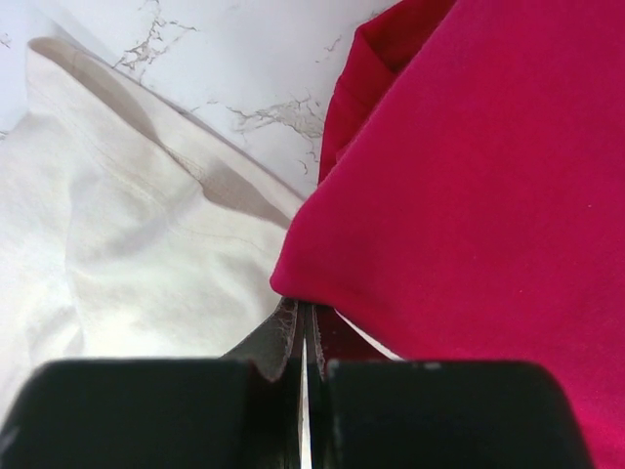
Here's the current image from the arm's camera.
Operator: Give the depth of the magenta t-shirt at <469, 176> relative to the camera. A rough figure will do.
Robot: I'd estimate 10 centimeters.
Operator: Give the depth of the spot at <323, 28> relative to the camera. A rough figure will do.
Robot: I'd estimate 17 centimeters.
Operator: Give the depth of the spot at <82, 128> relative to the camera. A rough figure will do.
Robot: I'd estimate 21 centimeters.
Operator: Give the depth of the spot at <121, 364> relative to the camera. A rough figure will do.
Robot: I'd estimate 3 centimeters.
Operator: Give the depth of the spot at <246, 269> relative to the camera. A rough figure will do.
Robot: I'd estimate 21 centimeters.
